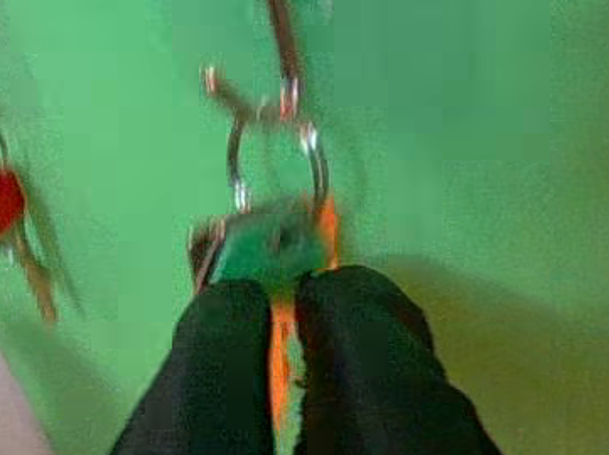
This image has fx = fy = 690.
From the camera's point of view, which is nearer: the surface at x=353, y=337 or the keys near x=269, y=248?
It looks like the surface at x=353, y=337 is nearer.

How long would a straight line from the keys near x=269, y=248 to the surface at x=353, y=337 be?
Looks like 29 millimeters.

How far from the camera would you say the surface at x=341, y=321 is?
88 millimeters, roughly.

What's farther from the viewpoint: the surface at x=152, y=432 or the surface at x=599, y=422?
The surface at x=599, y=422, by depth.

What is the depth value of the surface at x=350, y=14?
About 82 millimeters from the camera.

What distance is the surface at x=177, y=179 from the camera at?
120 millimeters or so.

Estimate depth: the surface at x=264, y=251.
Its depth is about 109 millimeters.

I'm wondering how far the surface at x=264, y=251 is from the surface at x=152, y=432.
Looks like 47 millimeters.

